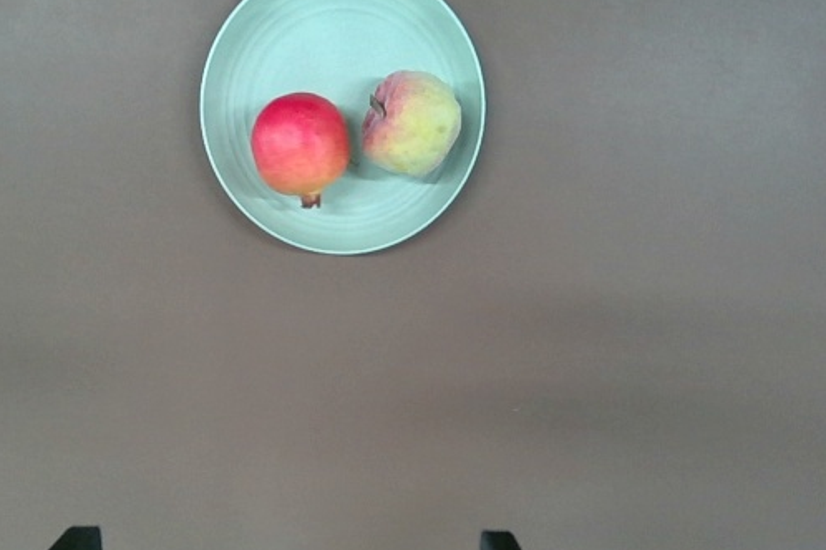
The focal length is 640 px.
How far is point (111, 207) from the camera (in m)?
0.553
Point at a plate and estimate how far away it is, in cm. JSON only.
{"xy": [329, 27], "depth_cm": 51.1}
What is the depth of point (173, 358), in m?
0.589
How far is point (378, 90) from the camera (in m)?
0.488
